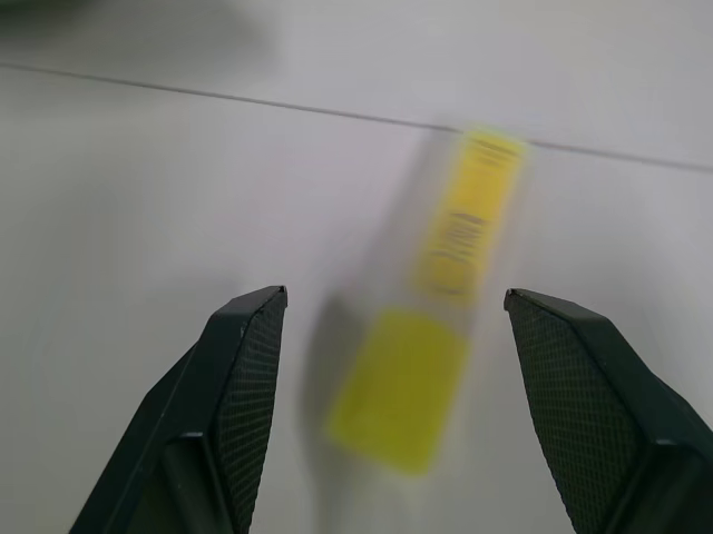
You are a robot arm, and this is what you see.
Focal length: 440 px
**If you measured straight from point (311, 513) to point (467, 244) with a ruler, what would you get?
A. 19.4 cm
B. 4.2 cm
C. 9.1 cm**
C

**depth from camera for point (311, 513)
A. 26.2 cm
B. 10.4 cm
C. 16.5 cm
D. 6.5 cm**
B

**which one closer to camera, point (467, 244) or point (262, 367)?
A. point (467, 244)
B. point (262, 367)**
B

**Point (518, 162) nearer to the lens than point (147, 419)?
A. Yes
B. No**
B

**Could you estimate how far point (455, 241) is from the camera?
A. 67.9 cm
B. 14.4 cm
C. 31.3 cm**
B

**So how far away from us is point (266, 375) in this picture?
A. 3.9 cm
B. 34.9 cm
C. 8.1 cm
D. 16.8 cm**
C

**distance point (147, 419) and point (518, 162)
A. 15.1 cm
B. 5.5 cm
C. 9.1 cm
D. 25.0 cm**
A

